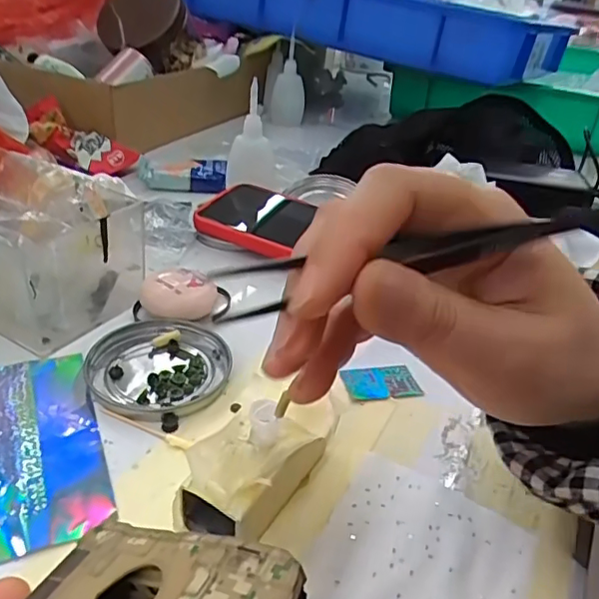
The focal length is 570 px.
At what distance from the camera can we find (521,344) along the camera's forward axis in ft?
0.52

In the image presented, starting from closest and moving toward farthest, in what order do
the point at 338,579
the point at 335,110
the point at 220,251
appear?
the point at 338,579 → the point at 220,251 → the point at 335,110

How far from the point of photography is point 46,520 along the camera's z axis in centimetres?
24.0

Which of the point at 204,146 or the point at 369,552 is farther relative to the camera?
the point at 204,146

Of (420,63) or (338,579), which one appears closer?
(338,579)

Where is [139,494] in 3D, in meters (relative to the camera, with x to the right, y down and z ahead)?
(-0.073, 0.089, 0.259)

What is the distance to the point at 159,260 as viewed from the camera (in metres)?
0.43

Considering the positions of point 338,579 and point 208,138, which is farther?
point 208,138

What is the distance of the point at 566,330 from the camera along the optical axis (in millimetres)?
163

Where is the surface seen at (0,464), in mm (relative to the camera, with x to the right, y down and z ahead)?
(-138, 76, 261)

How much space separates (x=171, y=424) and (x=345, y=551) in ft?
0.35

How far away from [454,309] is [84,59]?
0.69 m

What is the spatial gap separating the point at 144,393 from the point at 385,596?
0.16 meters

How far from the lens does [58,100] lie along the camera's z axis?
1.868ft

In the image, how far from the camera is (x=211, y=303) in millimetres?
370

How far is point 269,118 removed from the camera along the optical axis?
799 millimetres

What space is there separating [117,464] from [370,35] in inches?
21.60

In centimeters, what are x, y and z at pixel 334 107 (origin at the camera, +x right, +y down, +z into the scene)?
(6.5, -35.5, 104.7)

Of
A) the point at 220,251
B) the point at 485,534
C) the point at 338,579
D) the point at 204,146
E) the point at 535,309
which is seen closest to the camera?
the point at 535,309

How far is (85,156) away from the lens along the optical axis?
0.55 metres

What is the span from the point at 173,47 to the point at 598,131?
539 millimetres

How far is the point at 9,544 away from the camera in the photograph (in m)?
0.23

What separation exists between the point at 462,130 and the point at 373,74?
0.52 m
